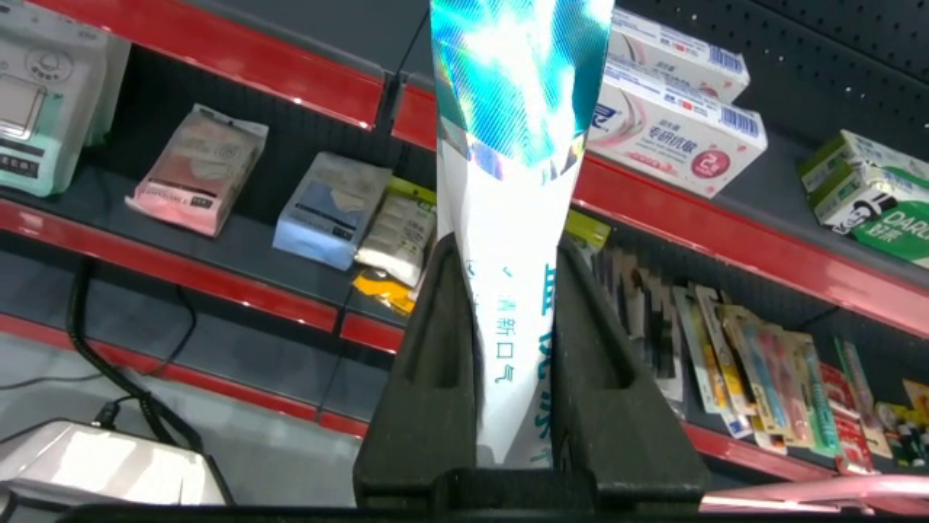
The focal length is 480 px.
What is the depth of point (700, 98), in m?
0.335
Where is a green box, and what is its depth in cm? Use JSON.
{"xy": [865, 182], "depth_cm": 38.6}
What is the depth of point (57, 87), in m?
0.635
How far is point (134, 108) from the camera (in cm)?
74.9
